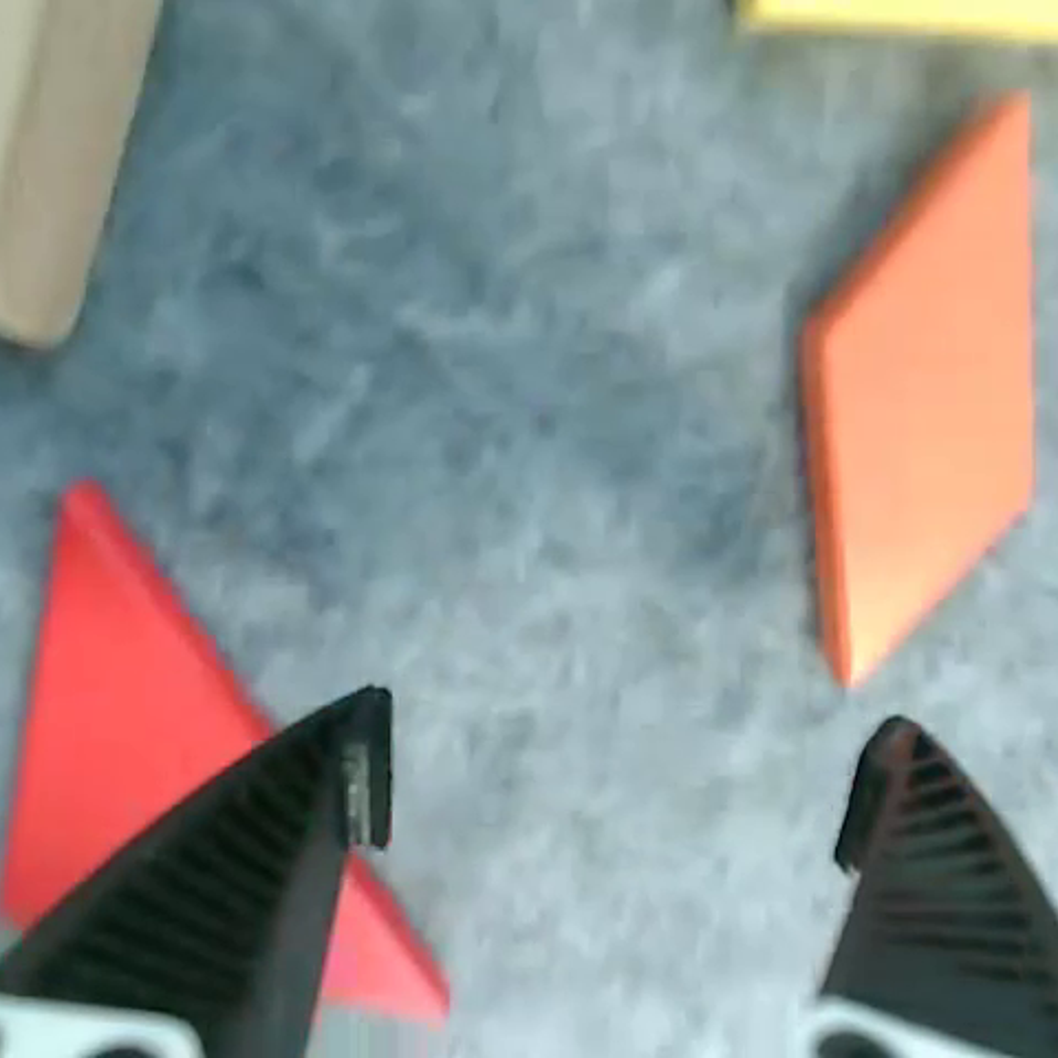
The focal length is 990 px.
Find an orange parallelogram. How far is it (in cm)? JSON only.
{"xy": [924, 389], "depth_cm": 12.4}
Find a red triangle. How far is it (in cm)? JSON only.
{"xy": [120, 706], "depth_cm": 13.6}
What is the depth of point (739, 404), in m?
0.131
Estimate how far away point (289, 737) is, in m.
0.108
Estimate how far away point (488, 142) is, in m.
0.122
